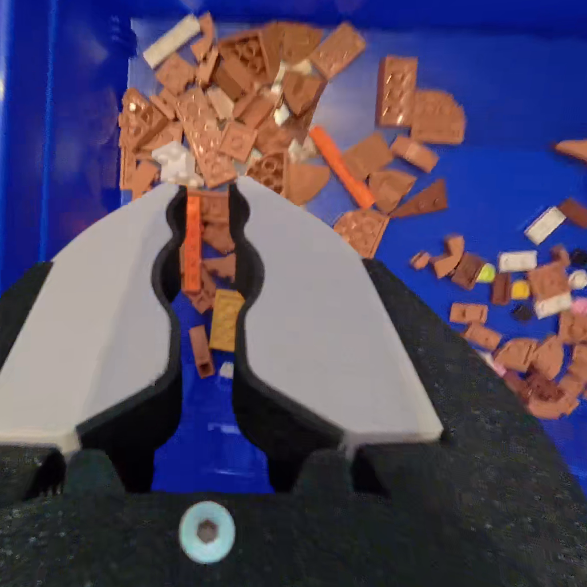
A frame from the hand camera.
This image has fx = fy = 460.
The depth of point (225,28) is 0.21 meters.
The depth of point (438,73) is 0.23 meters.
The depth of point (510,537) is 0.06 meters.
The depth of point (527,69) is 0.23 meters.
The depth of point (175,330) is 0.08 meters.
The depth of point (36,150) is 0.14 meters.
